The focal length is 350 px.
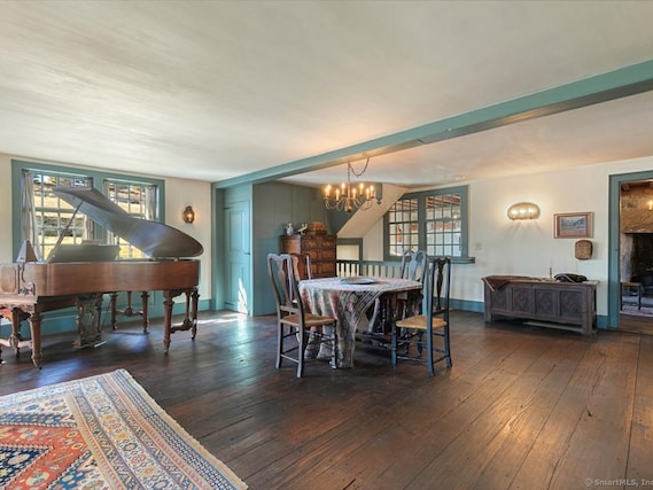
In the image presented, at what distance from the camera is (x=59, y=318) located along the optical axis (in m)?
4.84

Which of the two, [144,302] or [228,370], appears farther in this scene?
[144,302]

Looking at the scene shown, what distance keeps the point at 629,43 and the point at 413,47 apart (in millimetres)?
1220

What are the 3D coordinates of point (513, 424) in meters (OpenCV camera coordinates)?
(1.25, 1.19, 2.36)

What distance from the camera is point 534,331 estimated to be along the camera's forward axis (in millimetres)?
4946

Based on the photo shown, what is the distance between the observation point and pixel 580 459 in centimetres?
198

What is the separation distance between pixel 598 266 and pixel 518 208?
1400 mm

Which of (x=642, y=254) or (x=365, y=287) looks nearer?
(x=365, y=287)

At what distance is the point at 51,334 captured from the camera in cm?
469

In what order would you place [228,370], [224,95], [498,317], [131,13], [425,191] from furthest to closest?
[425,191]
[498,317]
[228,370]
[224,95]
[131,13]

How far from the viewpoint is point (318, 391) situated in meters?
2.85

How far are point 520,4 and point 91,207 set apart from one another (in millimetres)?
4052

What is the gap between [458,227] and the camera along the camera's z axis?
672 centimetres

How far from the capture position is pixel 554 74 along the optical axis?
2390 mm

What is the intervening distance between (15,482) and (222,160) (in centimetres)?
381

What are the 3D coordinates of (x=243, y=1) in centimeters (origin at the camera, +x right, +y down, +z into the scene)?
(-40, -117, 167)

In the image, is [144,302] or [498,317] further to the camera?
[498,317]

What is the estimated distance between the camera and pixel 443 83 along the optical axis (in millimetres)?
2512

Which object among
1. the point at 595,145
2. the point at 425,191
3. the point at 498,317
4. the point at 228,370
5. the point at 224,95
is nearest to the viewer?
the point at 224,95

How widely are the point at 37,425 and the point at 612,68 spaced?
4440mm

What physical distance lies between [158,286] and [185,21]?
2.68 m

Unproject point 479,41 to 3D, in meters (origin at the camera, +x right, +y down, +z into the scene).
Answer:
(0.87, -1.16, 2.02)

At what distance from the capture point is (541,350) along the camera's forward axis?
159 inches
